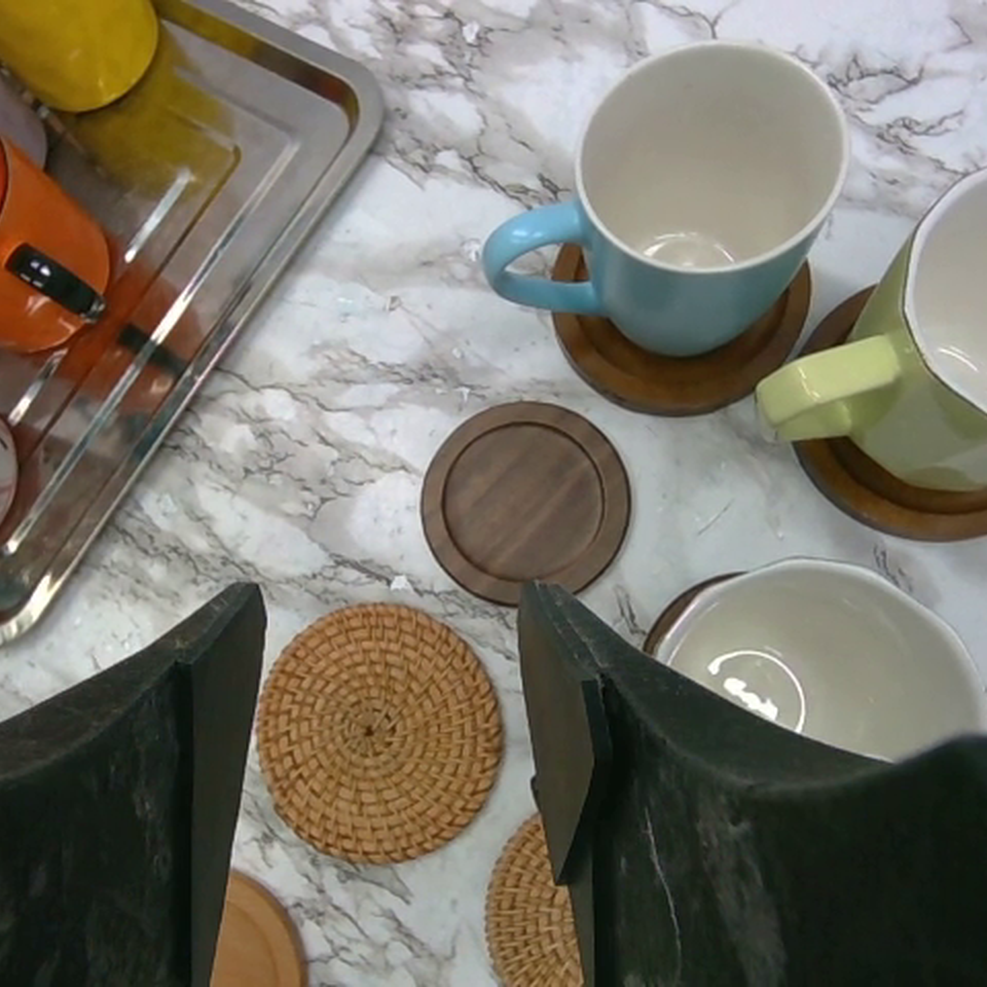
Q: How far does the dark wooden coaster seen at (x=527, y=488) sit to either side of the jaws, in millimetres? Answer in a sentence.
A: Measured left/right from the fingertips, the dark wooden coaster seen at (x=527, y=488) sits 52 mm to the right.
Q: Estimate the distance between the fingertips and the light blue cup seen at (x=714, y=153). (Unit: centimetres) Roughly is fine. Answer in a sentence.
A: The distance from the fingertips to the light blue cup seen at (x=714, y=153) is 23 cm.
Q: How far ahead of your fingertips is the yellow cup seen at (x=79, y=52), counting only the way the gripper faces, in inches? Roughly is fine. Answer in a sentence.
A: In the pointing direction, the distance still to close between the jaws and the yellow cup seen at (x=79, y=52) is 14 in.
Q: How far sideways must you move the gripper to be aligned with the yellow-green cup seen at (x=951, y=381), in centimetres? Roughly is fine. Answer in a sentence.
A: The left-right offset of the yellow-green cup seen at (x=951, y=381) with respect to the end effector is 15 cm to the right.
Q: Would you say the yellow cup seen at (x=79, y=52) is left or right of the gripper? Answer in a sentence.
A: Compared with the jaws, the yellow cup seen at (x=79, y=52) is off to the left.
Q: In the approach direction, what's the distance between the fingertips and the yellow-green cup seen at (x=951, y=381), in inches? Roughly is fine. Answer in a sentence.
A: Only counting the approach direction, the yellow-green cup seen at (x=951, y=381) is forward of the fingertip plane by 3 in.
